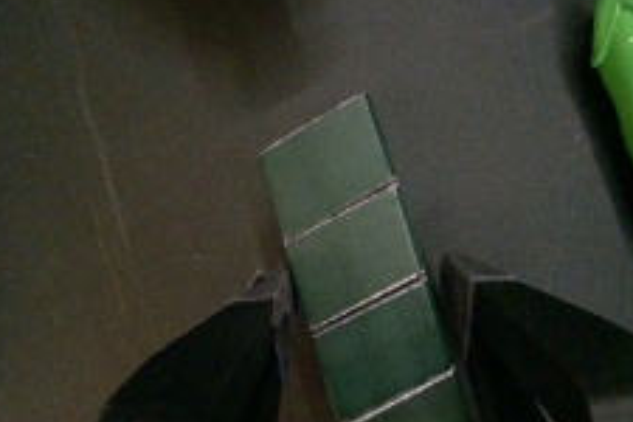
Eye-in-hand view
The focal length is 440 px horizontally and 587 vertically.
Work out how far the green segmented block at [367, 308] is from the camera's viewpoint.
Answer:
124 mm
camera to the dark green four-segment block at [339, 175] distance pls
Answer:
128 mm
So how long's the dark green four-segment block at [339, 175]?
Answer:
34 mm
